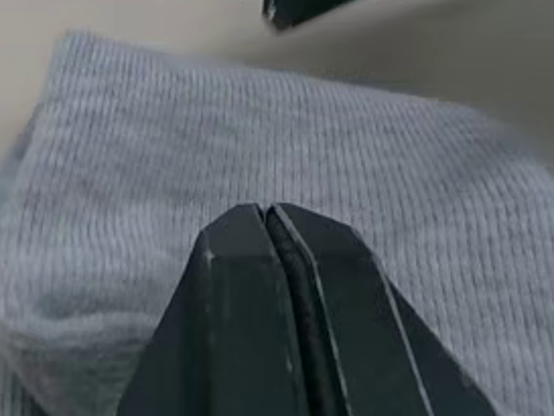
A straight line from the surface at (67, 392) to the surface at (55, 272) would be 1.7 cm long.
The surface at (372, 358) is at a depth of 6.7 cm.
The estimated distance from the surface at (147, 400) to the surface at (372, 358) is 1.9 cm.
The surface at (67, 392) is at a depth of 8.4 cm.
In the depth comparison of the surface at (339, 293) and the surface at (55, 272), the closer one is the surface at (339, 293).
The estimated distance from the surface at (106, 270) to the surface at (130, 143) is 3.4 cm.
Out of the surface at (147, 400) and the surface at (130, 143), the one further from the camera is the surface at (130, 143).
